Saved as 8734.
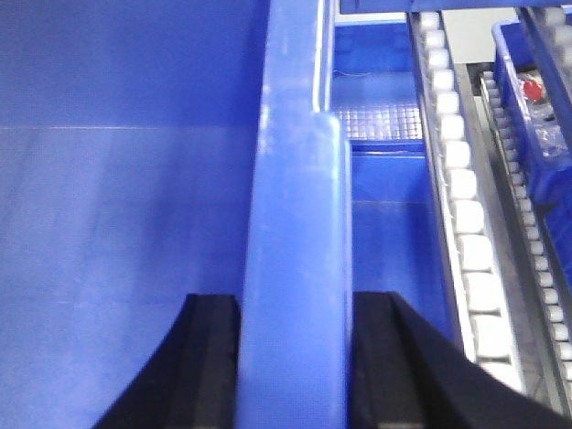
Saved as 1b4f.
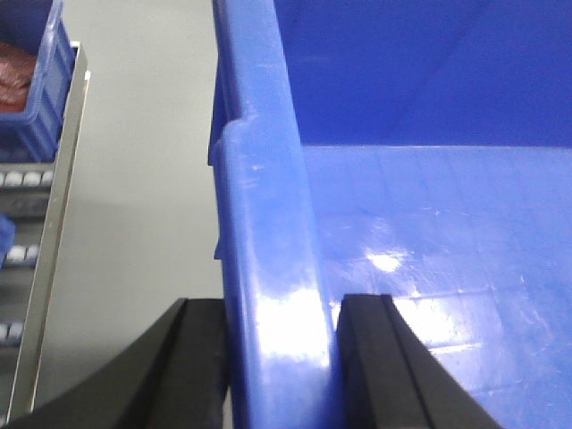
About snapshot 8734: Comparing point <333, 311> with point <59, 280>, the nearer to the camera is point <333, 311>.
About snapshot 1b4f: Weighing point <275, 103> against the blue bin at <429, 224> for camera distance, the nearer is point <275, 103>.
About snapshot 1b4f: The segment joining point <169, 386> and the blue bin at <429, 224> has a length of 26.5 cm.
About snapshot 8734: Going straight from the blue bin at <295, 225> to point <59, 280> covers 23.0 cm.
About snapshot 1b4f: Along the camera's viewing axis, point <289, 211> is 10.9 cm out.
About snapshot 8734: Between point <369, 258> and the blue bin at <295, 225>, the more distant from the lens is point <369, 258>.
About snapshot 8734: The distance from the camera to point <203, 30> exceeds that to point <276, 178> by 12.1 cm.
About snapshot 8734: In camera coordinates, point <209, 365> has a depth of 8.7 cm.
